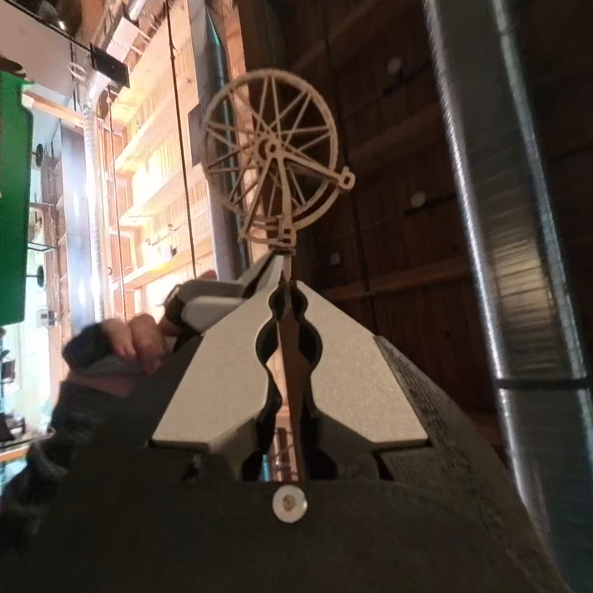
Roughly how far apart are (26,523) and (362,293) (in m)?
2.560

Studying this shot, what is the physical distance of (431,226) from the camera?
2574 mm

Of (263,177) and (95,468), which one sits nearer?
(95,468)

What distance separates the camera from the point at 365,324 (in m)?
2.898

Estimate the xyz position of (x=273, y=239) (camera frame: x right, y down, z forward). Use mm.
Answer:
(-13, -30, 154)

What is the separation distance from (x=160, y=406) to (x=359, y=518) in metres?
0.052

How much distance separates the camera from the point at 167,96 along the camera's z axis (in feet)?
15.287

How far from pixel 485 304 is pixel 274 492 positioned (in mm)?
2115

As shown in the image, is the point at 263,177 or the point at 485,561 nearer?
the point at 485,561

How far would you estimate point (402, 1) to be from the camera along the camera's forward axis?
267.7 cm

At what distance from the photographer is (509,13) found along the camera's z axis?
182.3 cm

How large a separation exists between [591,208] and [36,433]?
7.660 m

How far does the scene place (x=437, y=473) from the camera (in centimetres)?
5.7

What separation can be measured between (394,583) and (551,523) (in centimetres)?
239.6

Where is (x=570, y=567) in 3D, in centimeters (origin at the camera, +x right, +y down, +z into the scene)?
(148.2, 146.7, 146.9)

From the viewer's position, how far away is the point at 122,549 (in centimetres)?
4.2

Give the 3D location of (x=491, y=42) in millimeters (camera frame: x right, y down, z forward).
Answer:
(1194, -1549, 1838)

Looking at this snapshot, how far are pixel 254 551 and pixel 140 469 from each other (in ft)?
0.097

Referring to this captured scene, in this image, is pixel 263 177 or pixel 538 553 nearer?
pixel 538 553

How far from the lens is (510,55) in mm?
1787

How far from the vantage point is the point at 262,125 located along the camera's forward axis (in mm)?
157
